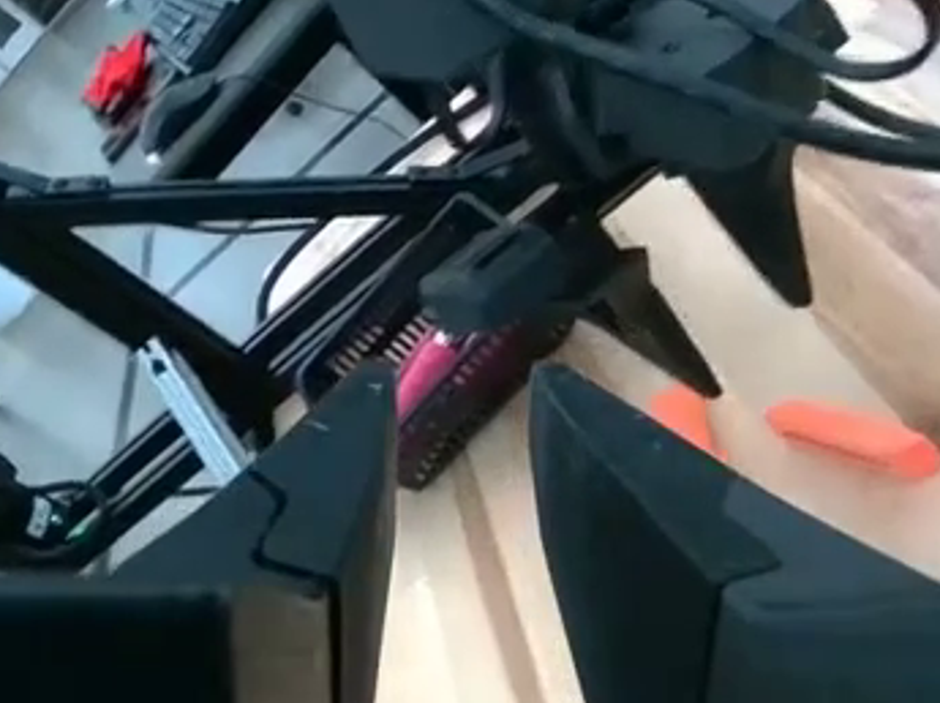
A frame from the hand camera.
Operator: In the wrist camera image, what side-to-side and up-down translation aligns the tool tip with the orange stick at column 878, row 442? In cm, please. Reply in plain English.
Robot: Move 16.6 cm to the right and 11.9 cm down to align with the orange stick at column 878, row 442.
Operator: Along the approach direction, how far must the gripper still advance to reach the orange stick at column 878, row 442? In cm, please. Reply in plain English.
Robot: Around 17.3 cm to go.
